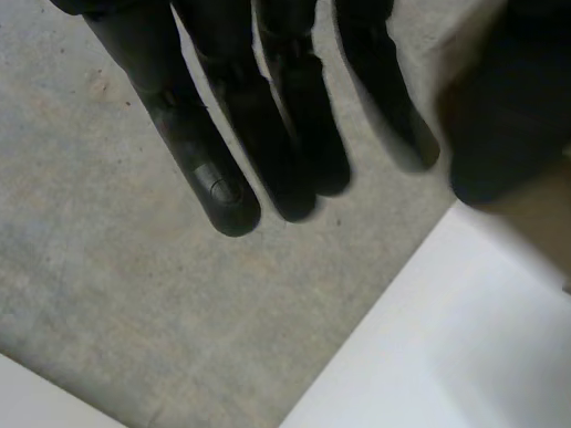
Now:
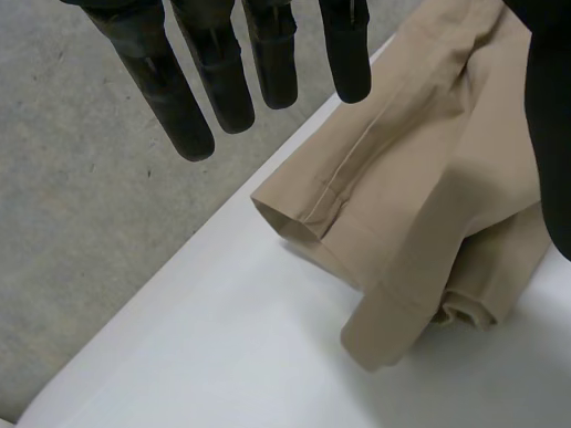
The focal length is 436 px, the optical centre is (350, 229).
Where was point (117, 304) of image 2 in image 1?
[319, 365]
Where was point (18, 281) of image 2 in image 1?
[229, 345]
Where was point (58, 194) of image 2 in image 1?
[256, 254]
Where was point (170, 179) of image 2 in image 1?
[361, 226]
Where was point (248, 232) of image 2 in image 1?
[458, 280]
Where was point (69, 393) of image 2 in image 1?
out of view
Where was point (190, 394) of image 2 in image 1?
out of view
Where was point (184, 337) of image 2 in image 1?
[401, 414]
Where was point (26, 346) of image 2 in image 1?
[240, 410]
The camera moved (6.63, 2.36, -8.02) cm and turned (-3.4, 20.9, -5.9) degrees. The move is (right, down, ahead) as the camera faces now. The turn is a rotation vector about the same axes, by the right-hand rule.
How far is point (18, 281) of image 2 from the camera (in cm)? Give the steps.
Match in image 1: (229, 345)
Lens distortion: small
With the camera's turn undone = (229, 345) rotated by (3.4, -20.9, 5.9) degrees = (19, 313)
Parallax in y = 313 - 281 = 32 px
Pixels from centre = 313 - 229 = 84 px
Depth = (focal length * move down - pixels from centre * move ahead) / parallax = (436 * 2.36 - 84 * (-8.02)) / 32 = (1028.96 - (-673.68)) / 32 = 1702.64 / 32 = 53.2 cm
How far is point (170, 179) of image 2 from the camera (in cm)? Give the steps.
Match in image 1: (361, 226)
Lens distortion: small
With the camera's turn undone = (361, 226) rotated by (3.4, -20.9, 5.9) degrees = (198, 191)
Parallax in x = 198 - 170 = 28 px
Pixels from centre = 198 - 350 = -152 px
Depth = (focal length * move right - pixels from centre * move ahead) / parallax = (436 * 6.63 - (-152) * (-8.02)) / 28 = (2890.68 - 1219.04) / 28 = 1671.64 / 28 = 59.7 cm
